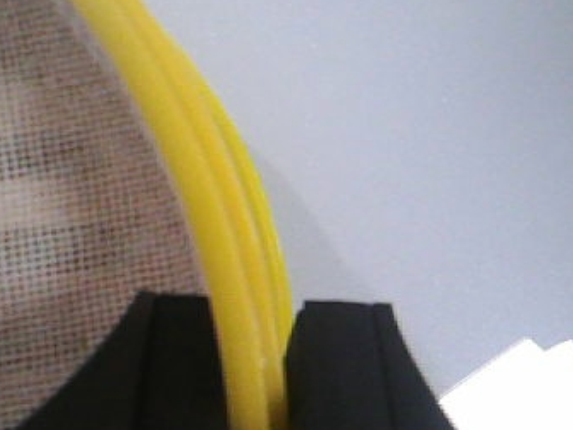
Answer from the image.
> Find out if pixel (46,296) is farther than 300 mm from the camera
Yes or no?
No.
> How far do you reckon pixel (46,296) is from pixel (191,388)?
About 7.5 cm.
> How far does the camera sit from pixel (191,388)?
About 9.5 cm.
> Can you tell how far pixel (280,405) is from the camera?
About 9.7 cm.
